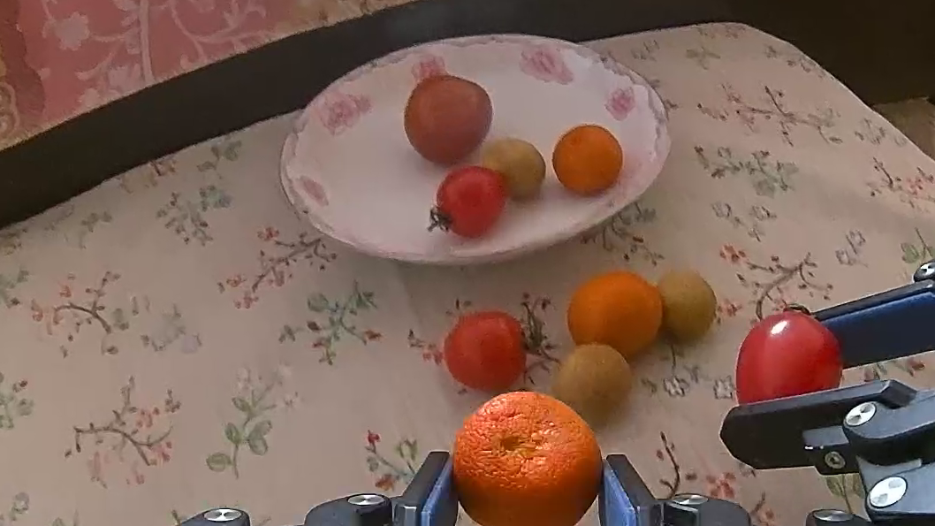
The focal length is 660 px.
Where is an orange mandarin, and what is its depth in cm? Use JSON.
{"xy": [524, 466], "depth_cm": 13.9}
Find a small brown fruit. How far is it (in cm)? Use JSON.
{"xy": [517, 164], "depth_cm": 28.8}
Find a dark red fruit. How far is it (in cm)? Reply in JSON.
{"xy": [447, 117], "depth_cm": 29.9}
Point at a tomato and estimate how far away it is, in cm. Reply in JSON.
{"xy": [471, 201], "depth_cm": 27.0}
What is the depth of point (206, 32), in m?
0.317
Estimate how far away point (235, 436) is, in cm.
23.0
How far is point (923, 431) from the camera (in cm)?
10.8
